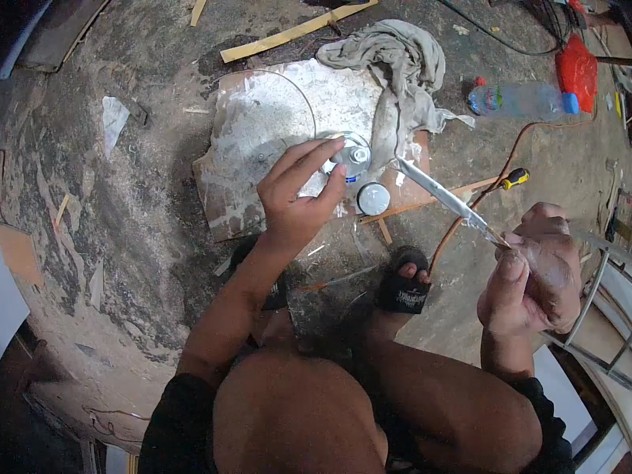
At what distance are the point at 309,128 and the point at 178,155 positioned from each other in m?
0.228

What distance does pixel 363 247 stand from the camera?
0.461m

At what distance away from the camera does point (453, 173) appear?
0.421m

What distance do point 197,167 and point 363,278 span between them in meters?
0.383

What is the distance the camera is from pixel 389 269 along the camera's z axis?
48.0 cm

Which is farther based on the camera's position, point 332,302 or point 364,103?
point 332,302

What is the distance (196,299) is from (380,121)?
48.7 cm

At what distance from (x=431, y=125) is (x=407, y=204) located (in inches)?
6.19

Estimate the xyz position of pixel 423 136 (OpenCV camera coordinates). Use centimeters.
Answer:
(19.3, -18.5, 38.4)

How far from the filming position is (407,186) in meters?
0.419

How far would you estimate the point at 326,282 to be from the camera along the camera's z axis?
48.2 centimetres

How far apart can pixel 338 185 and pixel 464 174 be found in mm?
343

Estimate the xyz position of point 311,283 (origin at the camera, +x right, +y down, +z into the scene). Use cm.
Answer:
(-0.9, 9.2, 47.7)

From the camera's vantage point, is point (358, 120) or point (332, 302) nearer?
point (358, 120)

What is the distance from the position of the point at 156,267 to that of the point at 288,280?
277mm

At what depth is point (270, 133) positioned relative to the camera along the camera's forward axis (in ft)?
1.175

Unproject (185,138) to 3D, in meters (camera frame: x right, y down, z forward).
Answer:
(-0.224, -0.168, 0.346)

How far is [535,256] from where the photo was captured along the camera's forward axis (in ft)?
0.292

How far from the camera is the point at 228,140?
0.353 m

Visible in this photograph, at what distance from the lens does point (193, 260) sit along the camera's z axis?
0.428m
